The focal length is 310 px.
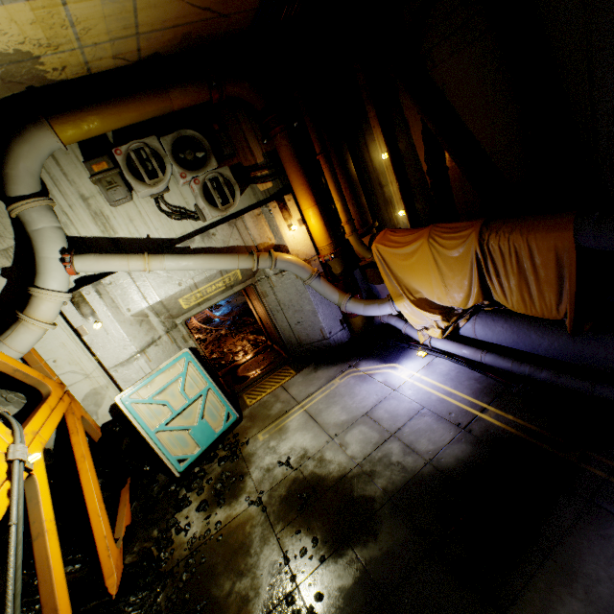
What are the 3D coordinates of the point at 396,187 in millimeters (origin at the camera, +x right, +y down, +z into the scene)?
(2134, -2842, 7305)

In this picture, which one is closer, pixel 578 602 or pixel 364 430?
pixel 578 602

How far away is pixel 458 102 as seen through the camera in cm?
520

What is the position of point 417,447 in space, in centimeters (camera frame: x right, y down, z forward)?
(166, 211, 461)

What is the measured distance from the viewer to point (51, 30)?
13.5ft

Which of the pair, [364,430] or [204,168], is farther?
[204,168]

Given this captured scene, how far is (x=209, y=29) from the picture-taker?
556 centimetres

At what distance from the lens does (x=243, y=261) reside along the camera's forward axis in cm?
660

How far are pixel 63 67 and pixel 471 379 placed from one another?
27.7ft

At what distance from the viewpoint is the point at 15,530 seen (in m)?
3.27

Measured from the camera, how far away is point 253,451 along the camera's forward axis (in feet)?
19.7

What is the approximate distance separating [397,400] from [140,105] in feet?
23.0

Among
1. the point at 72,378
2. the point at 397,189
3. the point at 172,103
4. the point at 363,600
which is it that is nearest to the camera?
the point at 363,600

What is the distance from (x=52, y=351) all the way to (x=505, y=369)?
27.1ft

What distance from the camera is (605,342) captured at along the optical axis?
4062 millimetres

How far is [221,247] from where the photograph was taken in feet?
22.1

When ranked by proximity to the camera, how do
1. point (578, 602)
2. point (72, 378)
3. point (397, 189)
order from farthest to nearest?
point (397, 189), point (72, 378), point (578, 602)

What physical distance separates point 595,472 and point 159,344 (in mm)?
7224

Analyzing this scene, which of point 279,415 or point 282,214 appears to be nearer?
point 279,415

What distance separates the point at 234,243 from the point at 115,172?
249 centimetres

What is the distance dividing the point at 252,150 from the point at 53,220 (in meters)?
4.13

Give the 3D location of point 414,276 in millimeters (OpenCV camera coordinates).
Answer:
(2197, -615, 6250)

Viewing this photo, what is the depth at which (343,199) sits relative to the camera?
22.1 feet
